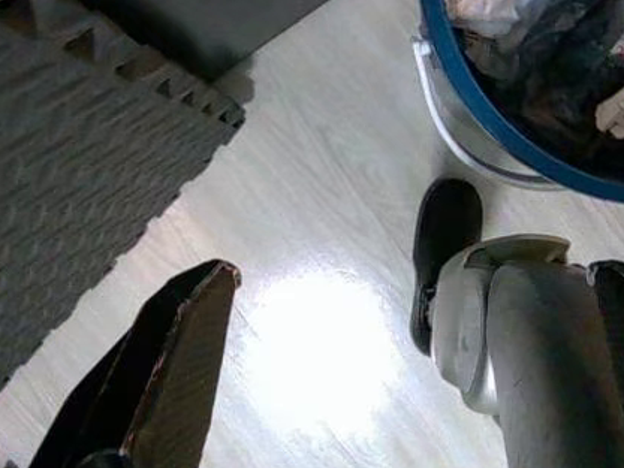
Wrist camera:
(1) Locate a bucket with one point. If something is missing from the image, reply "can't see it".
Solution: (593, 151)
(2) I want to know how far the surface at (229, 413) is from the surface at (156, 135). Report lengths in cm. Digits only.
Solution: 34.9
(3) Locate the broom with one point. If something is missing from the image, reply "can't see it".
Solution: can't see it
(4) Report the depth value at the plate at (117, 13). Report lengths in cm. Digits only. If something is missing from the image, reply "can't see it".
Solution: can't see it
